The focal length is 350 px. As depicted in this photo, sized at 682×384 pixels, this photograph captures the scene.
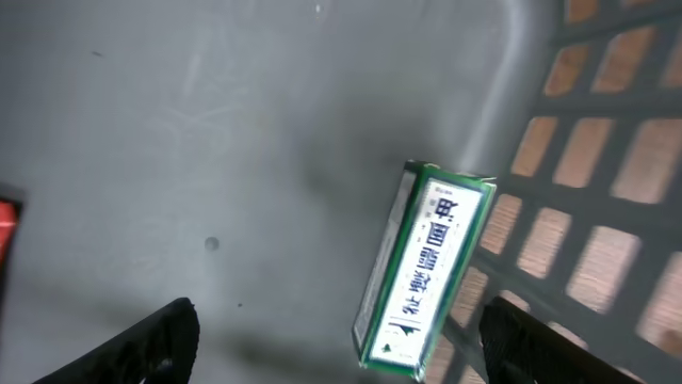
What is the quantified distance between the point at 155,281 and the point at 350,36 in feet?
0.462

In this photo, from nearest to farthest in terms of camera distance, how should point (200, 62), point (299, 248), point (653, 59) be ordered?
point (653, 59) < point (200, 62) < point (299, 248)

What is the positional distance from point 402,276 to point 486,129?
0.262 ft

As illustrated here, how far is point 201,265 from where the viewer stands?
0.160 metres

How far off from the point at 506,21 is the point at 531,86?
3.2cm

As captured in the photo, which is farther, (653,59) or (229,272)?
(229,272)

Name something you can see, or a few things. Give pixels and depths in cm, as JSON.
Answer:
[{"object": "basket", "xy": [160, 127], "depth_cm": 14.6}]

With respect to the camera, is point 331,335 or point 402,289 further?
point 331,335

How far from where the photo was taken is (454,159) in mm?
166

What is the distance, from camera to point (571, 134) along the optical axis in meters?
0.131

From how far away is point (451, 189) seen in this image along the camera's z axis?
143 millimetres

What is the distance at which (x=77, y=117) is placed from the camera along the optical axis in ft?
0.459

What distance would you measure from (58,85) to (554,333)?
185mm

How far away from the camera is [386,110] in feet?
0.520

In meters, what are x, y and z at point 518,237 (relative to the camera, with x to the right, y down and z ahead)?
(0.073, 0.018, 0.141)

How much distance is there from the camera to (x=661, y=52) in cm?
10.7

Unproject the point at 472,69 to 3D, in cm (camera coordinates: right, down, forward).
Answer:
(6.1, -5.7, 16.0)

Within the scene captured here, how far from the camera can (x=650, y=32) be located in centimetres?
11.1
